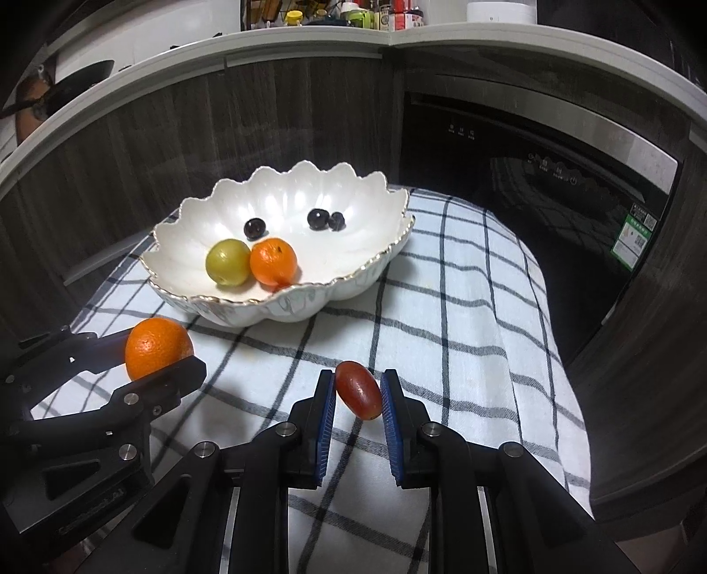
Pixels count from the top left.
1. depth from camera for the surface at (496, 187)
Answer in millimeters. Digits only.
419
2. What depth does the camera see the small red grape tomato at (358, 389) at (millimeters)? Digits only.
115
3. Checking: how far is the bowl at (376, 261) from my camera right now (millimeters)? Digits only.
185
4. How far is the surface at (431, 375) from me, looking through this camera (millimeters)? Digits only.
194
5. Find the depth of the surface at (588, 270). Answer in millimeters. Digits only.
300
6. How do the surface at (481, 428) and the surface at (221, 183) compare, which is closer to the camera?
surface at (481, 428)
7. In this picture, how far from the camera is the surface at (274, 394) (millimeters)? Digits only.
186
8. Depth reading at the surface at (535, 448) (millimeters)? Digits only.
131
